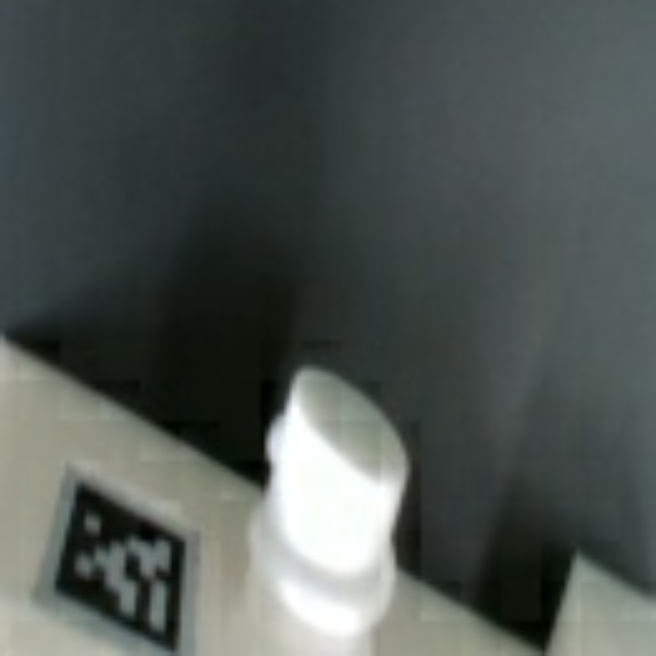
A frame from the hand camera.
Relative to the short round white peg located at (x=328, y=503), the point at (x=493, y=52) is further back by 27 millimetres.
